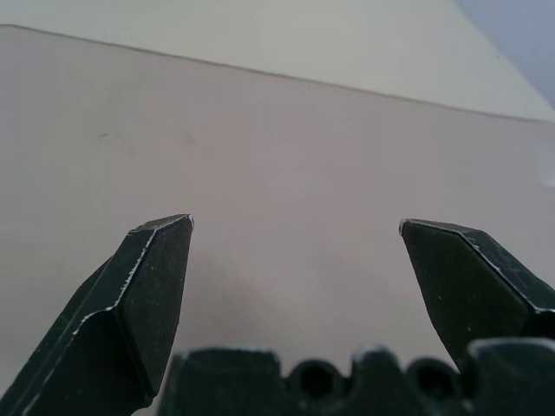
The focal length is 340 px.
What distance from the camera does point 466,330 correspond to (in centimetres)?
7.2

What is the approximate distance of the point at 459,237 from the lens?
0.243 feet

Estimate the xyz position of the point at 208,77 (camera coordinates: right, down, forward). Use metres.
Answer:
(-0.044, -0.082, 0.218)

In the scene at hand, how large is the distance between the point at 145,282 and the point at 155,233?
1.2 centimetres

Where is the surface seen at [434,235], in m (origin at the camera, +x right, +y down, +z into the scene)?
(0.038, 0.007, 0.084)

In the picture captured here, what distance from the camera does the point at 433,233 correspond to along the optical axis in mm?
84

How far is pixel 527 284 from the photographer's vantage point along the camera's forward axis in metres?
0.061

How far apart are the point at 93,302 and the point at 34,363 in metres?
0.012

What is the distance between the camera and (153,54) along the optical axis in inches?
8.49

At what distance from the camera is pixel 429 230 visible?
0.282ft

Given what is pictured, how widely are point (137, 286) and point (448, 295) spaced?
0.067 meters

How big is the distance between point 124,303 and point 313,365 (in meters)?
0.034

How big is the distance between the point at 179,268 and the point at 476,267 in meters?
0.068

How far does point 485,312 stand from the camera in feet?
0.217

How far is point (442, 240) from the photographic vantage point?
0.263 ft

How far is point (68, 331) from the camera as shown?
54mm

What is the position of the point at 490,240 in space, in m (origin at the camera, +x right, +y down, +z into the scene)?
(0.045, 0.007, 0.072)
